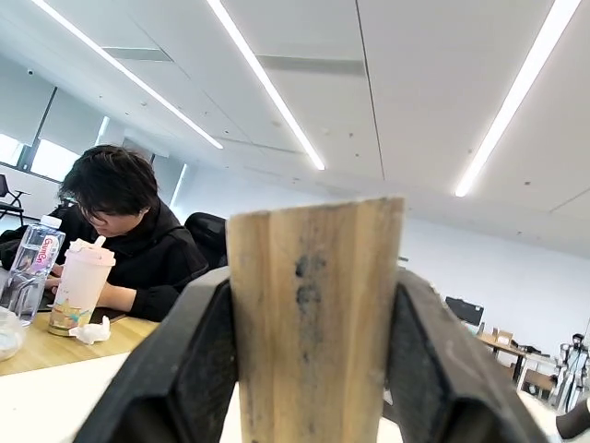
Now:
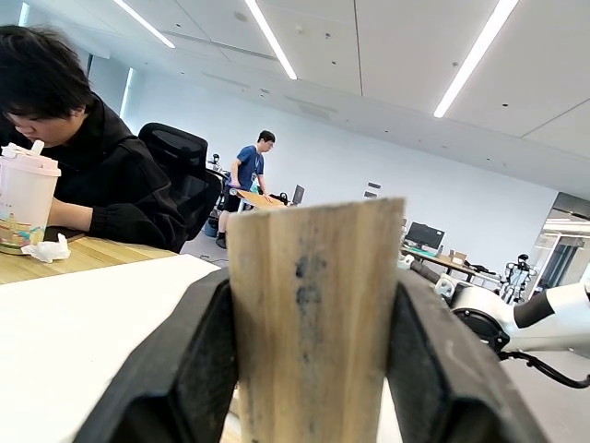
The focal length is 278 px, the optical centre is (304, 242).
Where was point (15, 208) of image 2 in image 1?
[71, 294]
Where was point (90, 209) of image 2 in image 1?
[134, 291]
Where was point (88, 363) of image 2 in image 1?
out of view
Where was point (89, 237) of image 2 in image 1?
[130, 317]
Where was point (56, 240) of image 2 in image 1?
[100, 322]
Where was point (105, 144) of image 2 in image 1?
[157, 233]
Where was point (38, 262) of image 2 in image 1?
[81, 344]
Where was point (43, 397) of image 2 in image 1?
out of view
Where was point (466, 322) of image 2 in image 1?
hidden
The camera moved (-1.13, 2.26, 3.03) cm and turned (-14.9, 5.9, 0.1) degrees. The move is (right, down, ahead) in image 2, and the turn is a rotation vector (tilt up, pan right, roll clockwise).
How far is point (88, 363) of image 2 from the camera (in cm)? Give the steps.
In image 1: out of view, so can't triangulate
Depth ≈ 32.3 cm
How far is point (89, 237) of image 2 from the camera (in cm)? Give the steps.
In image 1: (130, 317)
Lens distortion: small
Without the rotation = (130, 317) rotated by (14.9, -5.9, -0.1) degrees = (95, 246)
Parallax in y = 246 − 237 = 9 px, too small to triangulate
Depth ≈ 71.1 cm
